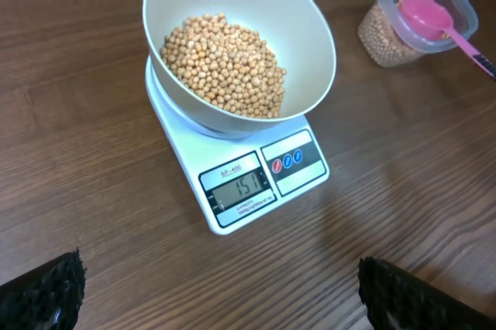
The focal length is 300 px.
**Question:** which way to nudge the arm for the display, left or right
**Answer:** right

**Question:** Is the display beyond where the jaws end up after a 5 inches advance along their pointing direction? Reply YES or NO.
**Answer:** YES

